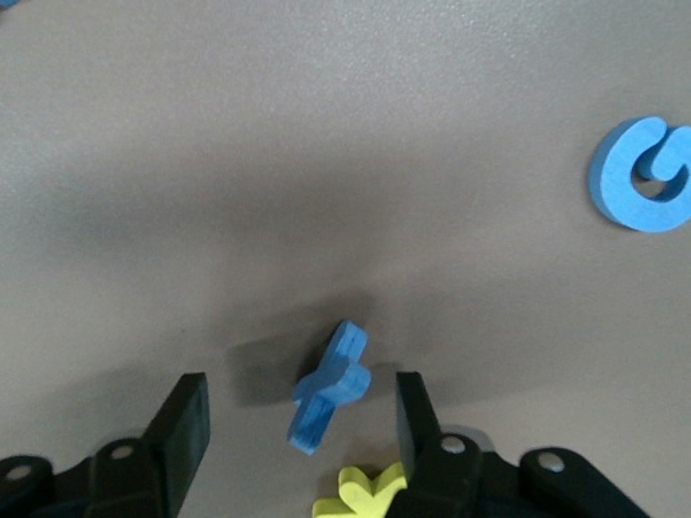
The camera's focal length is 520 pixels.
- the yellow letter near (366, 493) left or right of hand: right
